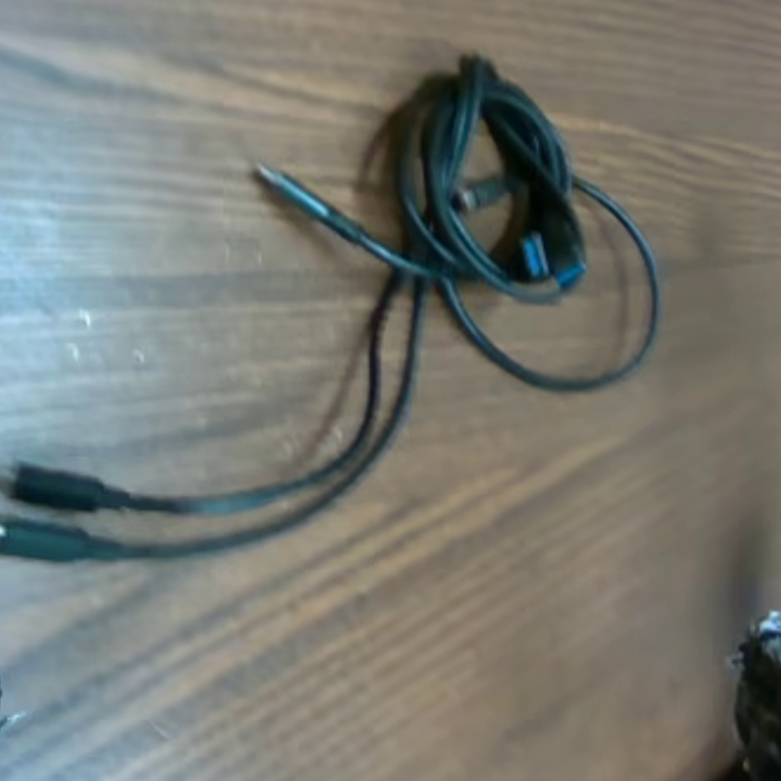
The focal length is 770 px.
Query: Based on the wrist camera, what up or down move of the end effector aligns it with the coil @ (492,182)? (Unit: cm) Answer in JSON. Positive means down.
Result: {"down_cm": -0.7}
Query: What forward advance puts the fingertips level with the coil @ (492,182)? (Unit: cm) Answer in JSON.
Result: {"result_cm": 27.2}
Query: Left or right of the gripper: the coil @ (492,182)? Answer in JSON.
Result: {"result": "right"}
